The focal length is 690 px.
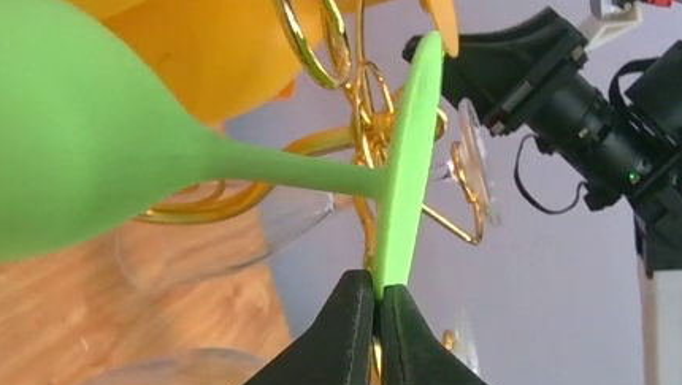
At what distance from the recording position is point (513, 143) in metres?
0.847

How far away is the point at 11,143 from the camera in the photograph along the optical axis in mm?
141

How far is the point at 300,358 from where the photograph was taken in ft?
0.307

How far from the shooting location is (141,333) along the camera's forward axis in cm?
62.2

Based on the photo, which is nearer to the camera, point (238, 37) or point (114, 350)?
point (238, 37)

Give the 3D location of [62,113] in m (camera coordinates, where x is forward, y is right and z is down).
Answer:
(0.143, -0.057, -0.016)

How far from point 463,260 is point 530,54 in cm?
45.7

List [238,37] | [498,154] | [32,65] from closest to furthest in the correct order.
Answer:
[32,65] → [238,37] → [498,154]

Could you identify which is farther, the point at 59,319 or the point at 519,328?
the point at 519,328

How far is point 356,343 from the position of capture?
0.327ft

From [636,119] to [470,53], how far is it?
14.1 centimetres

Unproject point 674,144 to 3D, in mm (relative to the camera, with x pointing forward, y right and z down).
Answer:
(512, 257, -37)

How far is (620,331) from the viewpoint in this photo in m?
0.875

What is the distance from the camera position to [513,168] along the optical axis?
855 mm

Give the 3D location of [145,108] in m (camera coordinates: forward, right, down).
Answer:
(0.151, -0.042, -0.018)

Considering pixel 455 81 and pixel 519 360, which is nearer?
pixel 455 81

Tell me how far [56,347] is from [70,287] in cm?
5.0

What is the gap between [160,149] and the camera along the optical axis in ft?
0.497

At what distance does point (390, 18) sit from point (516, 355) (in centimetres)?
48.0

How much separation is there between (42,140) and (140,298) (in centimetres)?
51.4

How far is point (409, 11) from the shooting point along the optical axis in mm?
835

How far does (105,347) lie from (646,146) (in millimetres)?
463

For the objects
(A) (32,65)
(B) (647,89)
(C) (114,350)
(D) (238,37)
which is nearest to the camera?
(A) (32,65)
